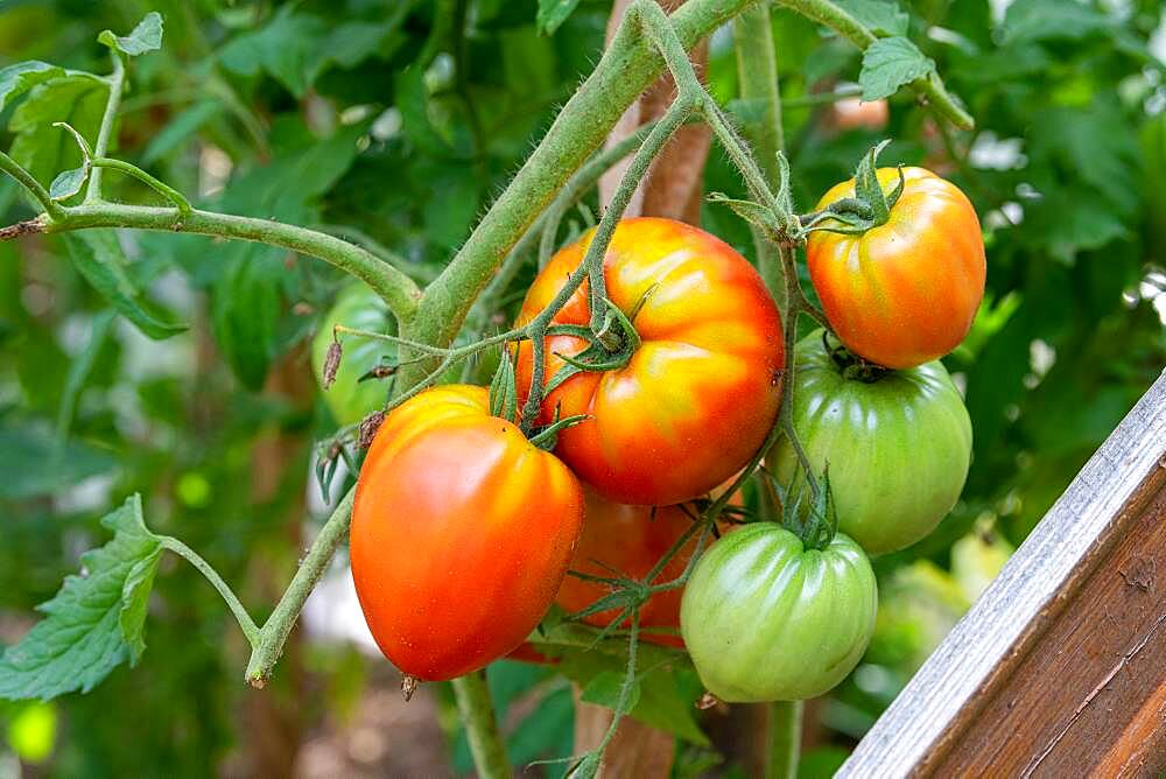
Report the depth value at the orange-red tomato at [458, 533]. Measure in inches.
About 18.8 inches.

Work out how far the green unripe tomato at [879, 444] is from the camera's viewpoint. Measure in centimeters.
About 52.4 centimeters.

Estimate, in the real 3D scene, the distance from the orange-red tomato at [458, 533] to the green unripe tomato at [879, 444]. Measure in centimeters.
About 12.9 centimeters.

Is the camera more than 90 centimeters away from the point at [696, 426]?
Nope.

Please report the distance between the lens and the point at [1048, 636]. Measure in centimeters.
About 47.2 centimeters.

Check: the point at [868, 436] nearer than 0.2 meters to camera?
Nope.

